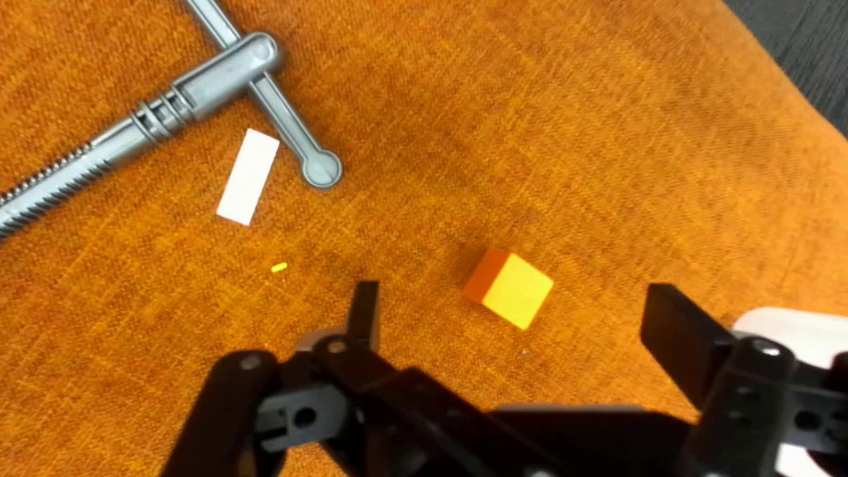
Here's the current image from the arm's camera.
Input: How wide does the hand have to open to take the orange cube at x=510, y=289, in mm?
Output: 34
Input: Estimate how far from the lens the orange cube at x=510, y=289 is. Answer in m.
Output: 0.20
